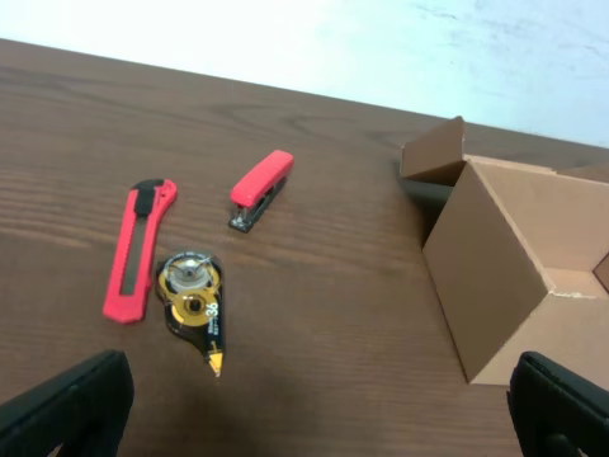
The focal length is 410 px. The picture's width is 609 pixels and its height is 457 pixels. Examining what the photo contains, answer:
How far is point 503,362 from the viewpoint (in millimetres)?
260

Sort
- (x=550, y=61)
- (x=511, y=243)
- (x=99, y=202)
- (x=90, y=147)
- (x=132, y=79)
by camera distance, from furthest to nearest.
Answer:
(x=550, y=61), (x=132, y=79), (x=90, y=147), (x=99, y=202), (x=511, y=243)

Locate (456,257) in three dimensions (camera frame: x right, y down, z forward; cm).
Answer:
(11.6, 2.2, 31.2)

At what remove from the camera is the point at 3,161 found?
359 mm

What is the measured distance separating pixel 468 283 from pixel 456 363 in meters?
0.06

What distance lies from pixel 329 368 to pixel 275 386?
0.124ft

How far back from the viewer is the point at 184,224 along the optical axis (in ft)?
1.13

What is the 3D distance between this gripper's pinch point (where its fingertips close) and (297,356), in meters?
0.18

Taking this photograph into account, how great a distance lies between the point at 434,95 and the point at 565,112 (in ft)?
0.73

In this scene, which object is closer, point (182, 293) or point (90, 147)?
point (182, 293)

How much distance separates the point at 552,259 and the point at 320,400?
274mm

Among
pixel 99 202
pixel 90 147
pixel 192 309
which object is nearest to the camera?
pixel 192 309

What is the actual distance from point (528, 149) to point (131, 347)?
1.998 feet

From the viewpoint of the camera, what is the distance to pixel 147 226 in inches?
12.69

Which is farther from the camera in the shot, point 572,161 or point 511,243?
point 572,161

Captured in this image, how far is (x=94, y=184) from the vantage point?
0.36 metres

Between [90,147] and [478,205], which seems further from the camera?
[90,147]

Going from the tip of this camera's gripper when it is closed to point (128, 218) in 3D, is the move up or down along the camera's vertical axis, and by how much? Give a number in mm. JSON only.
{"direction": "up", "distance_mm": 41}

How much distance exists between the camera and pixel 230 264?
1.055 ft

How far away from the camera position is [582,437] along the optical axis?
0.07m

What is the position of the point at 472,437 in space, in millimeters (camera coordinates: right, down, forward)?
(105, 130, 251)

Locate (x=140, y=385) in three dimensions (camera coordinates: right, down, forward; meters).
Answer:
(-0.094, 0.090, 0.238)

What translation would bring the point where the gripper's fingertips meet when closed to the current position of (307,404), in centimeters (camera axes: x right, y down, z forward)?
(0.0, 7.2, 15.4)

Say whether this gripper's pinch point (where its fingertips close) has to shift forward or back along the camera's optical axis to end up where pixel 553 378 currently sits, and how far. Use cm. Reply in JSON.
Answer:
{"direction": "back", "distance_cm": 1.7}

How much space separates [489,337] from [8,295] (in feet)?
1.01

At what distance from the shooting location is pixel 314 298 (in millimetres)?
312

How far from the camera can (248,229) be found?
350mm
